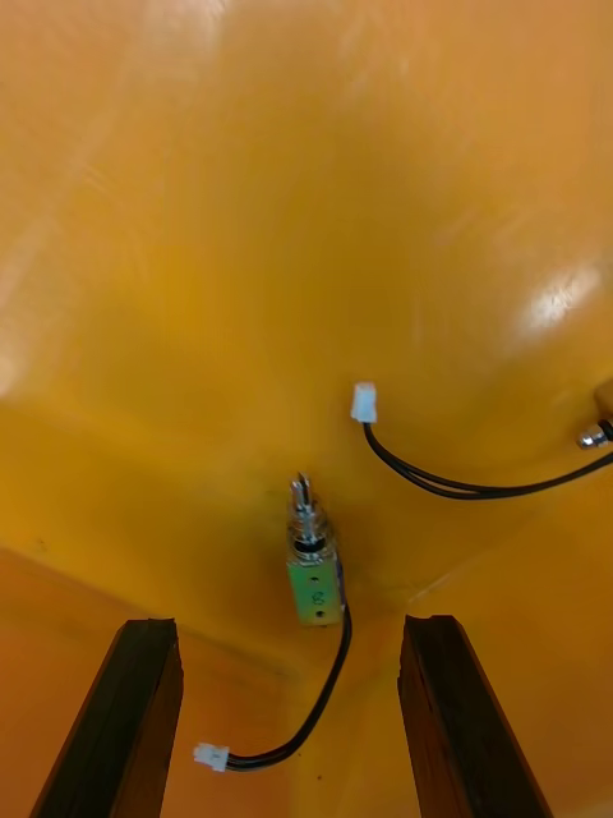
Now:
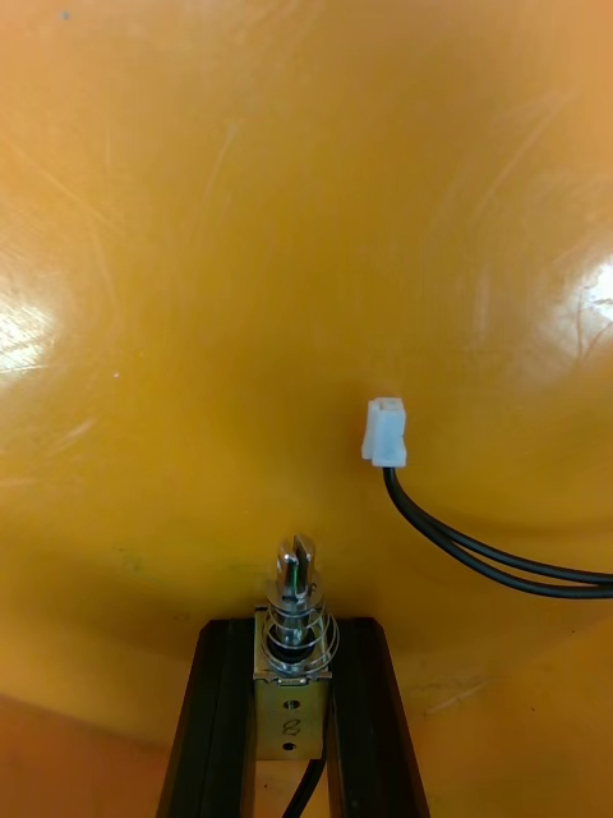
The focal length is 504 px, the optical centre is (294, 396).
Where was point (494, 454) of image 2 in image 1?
[431, 416]
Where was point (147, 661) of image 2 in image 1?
[208, 566]
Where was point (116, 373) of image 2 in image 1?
[209, 369]
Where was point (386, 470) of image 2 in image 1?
[364, 425]
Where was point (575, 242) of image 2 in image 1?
[465, 294]
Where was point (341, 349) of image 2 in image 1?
[338, 354]
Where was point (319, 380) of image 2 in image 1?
[326, 372]
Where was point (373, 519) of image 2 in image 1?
[359, 459]
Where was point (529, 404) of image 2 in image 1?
[449, 385]
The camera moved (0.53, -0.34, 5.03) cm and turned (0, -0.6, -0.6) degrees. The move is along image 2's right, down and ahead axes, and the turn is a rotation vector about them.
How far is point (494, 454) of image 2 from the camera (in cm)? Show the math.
In image 1: (431, 416)
Lens distortion: small
Without the rotation = (431, 416) rotated by (0, 0.6, 0.6) degrees = (436, 418)
Parallax in x = 436 − 494 = -58 px
Pixels from centre = 436 − 294 = 142 px
Depth = (focal length × move right − pixels from centre × move ahead) / parallax = (504 × 0.53 − 142 × 5.03) / (-58) = (267.12 − 714.26) / (-58) = -447.14 / (-58) = 7.7 cm
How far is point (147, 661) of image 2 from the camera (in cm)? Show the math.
In image 1: (208, 566)
Lens distortion: small
Without the rotation = (208, 566) rotated by (0, 0.6, 0.6) degrees = (212, 565)
Parallax in y = 565 − 661 = -96 px
Pixels from centre = 565 − 396 = 169 px
Depth = (focal length × move down − pixels from centre × move ahead) / parallax = (504 × (-0.34) − 169 × 5.03) / (-96) = (-171.36 − 850.07) / (-96) = -1021.43 / (-96) = 10.6 cm
